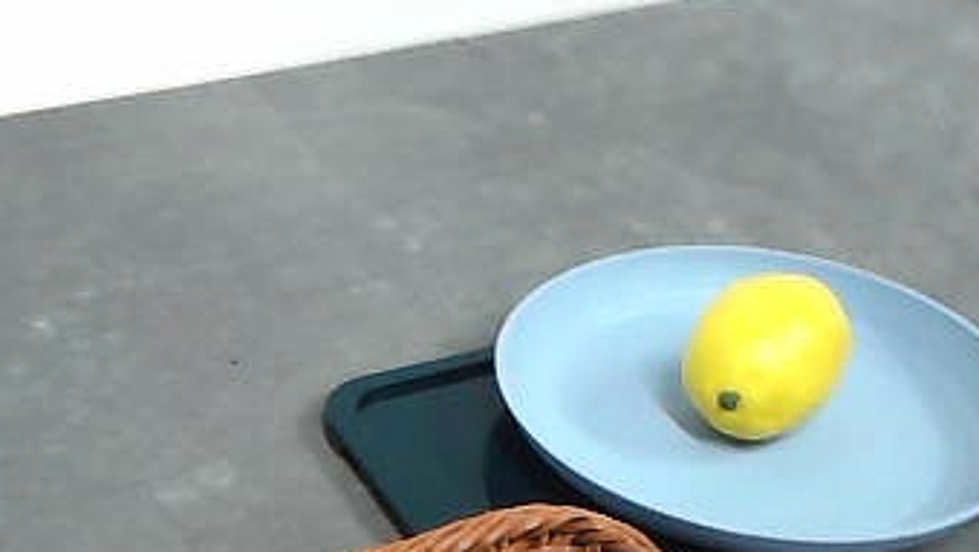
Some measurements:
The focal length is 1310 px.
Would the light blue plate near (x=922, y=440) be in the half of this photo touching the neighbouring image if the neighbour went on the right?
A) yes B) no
A
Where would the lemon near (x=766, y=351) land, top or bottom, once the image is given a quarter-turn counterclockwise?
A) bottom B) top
B
